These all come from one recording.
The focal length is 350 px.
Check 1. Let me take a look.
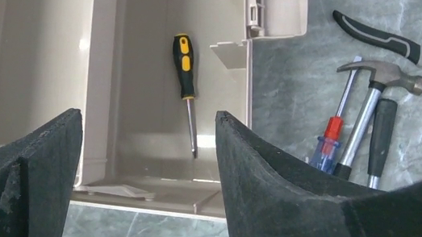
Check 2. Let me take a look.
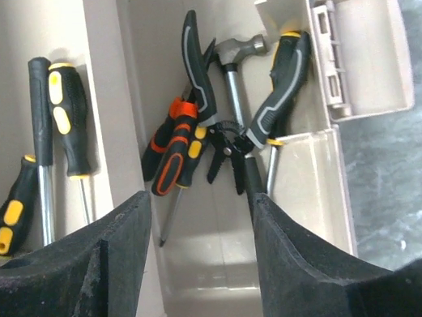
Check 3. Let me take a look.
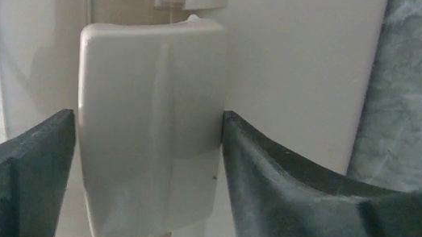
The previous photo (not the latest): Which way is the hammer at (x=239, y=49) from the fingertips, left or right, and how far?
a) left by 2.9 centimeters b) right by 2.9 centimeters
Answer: b
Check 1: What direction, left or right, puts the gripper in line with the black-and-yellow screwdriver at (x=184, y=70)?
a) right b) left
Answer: a
